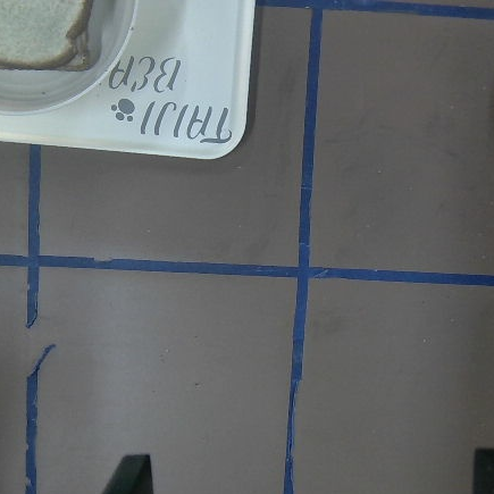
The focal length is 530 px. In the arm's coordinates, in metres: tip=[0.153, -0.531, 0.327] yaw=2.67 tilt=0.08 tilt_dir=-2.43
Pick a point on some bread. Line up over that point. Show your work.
Bread: at (30, 34)
Going straight down, the gripper lands at: (273, 323)
Offset right in the picture ≈ -0.191 m
Offset up in the picture ≈ 0.242 m
Picture right, in the arm's axes = (cos(yaw), sin(yaw)) = (cos(2.67), sin(2.67)) = (-0.891, 0.454)
Picture up, in the arm's axes = (-sin(yaw), cos(yaw)) = (-0.454, -0.891)
Move = offset right · picture right + offset up · picture up = -0.191 · (-0.891, 0.454) + 0.242 · (-0.454, -0.891) = (0.060, -0.302) m
Target = tip + move = (0.153, -0.531) + (0.060, -0.302) = (0.213, -0.833) m
Distance to move = √(0.060² + (-0.302)²) = 0.308 m
Lined up already (within 0.02 m)? 0.308 ≥ 0.02, so no
